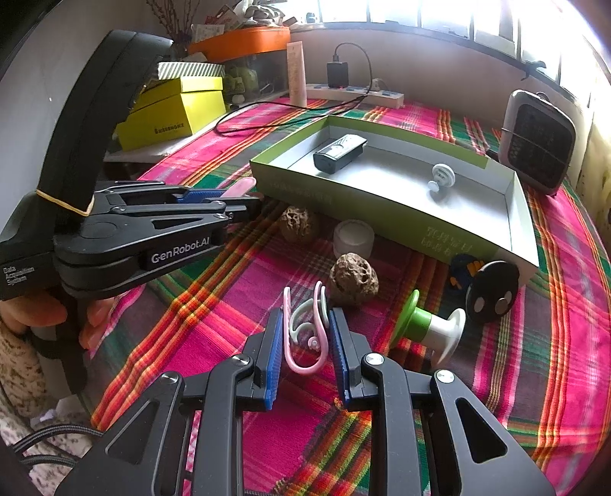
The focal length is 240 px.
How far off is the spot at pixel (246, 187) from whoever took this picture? Maybe 167 millimeters.
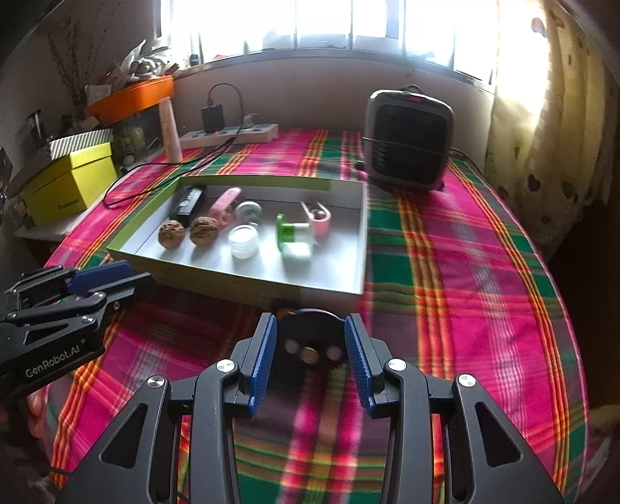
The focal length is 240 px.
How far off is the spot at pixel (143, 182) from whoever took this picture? Maybe 356 millimeters.
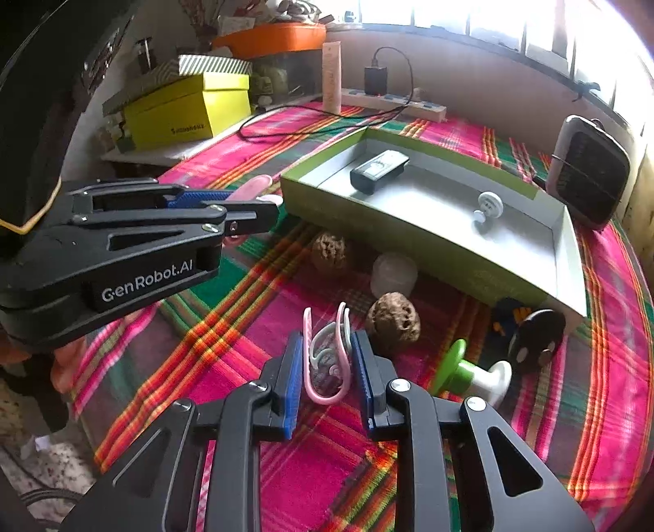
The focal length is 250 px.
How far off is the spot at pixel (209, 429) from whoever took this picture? Maybe 62 millimeters.
